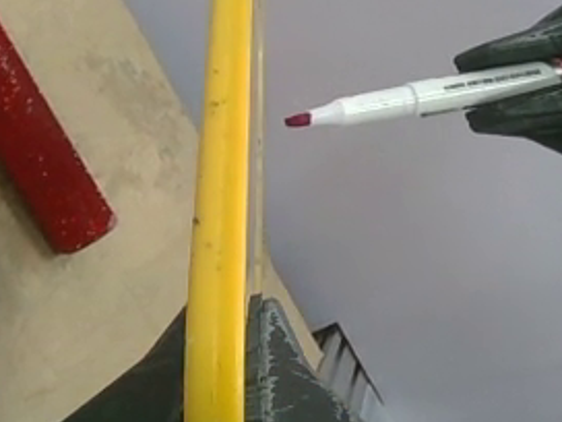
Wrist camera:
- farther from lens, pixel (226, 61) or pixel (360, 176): Pixel (360, 176)
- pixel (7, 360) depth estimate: 0.41 metres
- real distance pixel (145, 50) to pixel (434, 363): 0.41 metres
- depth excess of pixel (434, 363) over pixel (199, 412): 0.72 metres
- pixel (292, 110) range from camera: 0.74 metres
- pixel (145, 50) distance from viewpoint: 0.71 metres
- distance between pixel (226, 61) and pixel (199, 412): 0.05 metres
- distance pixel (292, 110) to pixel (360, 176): 0.09 metres
